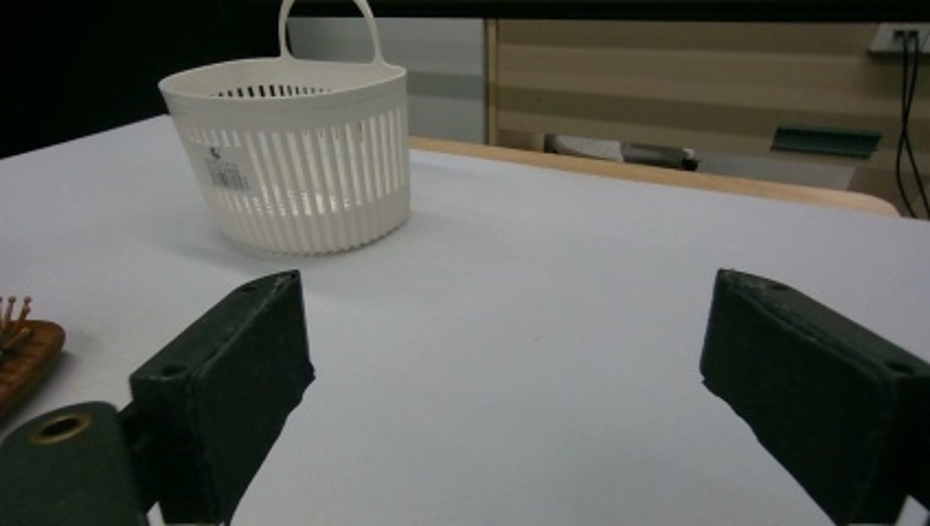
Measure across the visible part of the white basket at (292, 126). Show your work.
Physical size ≈ 13.7 cm
Opposite edges: (196, 174), (404, 90)
Size in pixels = √((404 - 196)² + (174 - 90)²) = 224 px
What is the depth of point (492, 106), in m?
1.506
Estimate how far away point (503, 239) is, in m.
0.316
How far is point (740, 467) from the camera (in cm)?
16.7
